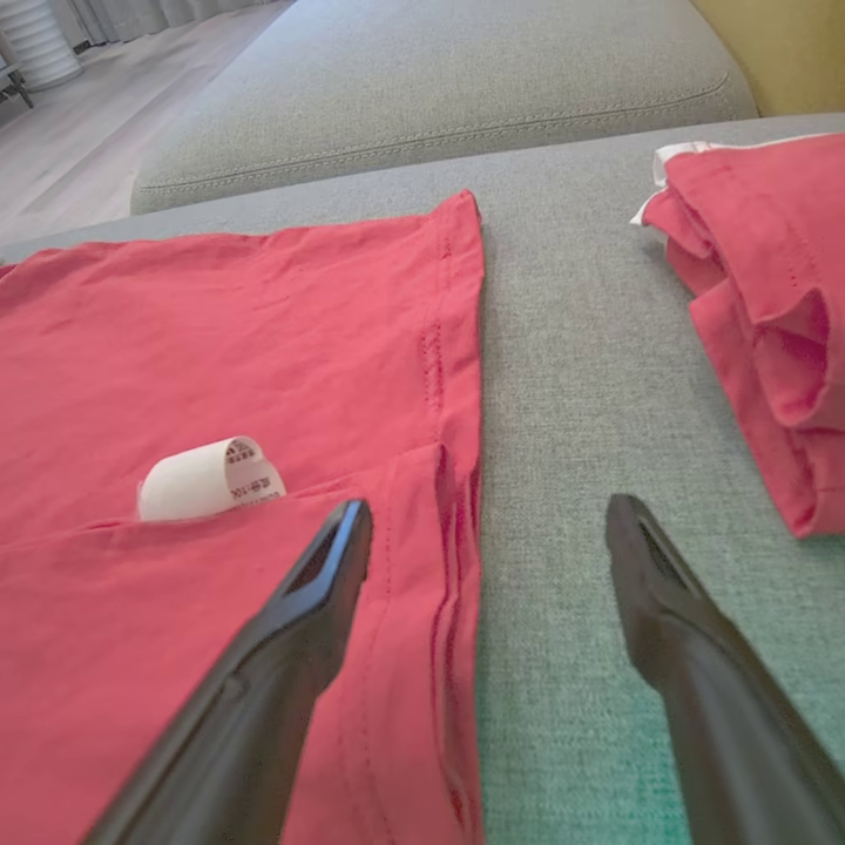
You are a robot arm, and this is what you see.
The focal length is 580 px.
Q: which way must the label travel sideways to end up centred in the photo?
a) right b) left
A: a)
Q: Is the measured width of the label below 3 cm?
a) No b) Yes
A: b)
Q: Someone wants to drag the hem to the label. Do they drag it right or left in the picture?
a) right b) left
A: b)
